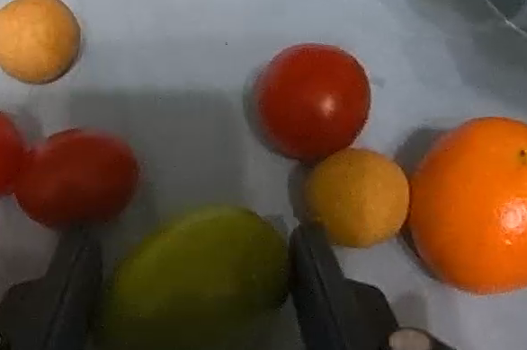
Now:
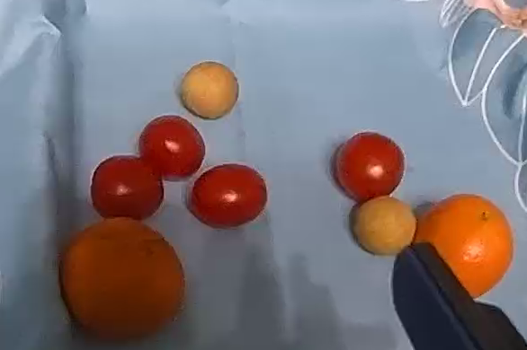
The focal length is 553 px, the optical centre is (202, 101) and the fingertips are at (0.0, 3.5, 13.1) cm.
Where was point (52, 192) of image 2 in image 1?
out of view
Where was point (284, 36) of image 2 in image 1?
out of view
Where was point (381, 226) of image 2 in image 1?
[350, 209]
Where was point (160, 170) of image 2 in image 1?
out of view
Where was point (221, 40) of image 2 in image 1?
out of view
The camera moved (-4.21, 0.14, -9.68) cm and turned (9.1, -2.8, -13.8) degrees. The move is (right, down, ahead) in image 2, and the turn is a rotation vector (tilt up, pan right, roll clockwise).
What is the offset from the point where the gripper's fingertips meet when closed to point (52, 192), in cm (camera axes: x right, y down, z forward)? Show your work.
In image 1: out of view, so can't triangulate
Depth by eye ≈ 18.2 cm
Right of the camera ≈ -5.1 cm
Down from the camera ≈ 3.1 cm
From the fingertips = (right, down, depth) - fingertips = (-5.1, 3.1, 18.2) - (0.0, 3.5, 13.1) = (-5.1, -0.4, 5.1) cm
Between the fingers? no
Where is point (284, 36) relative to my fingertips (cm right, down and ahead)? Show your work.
In image 1: out of view, so can't triangulate
Depth by eye ≈ 30.9 cm
Right of the camera = (x - centre x) * depth / focal length = (284 - 202) * 30.9 / 553 = 4.6 cm
Down from the camera = (y - centre y) * depth / focal length = (36 - 101) * 30.9 / 553 = -3.6 cm
From the fingertips = (right, down, depth) - fingertips = (4.6, -3.6, 30.9) - (0.0, 3.5, 13.1) = (4.6, -7.1, 17.8) cm
Between the fingers? no
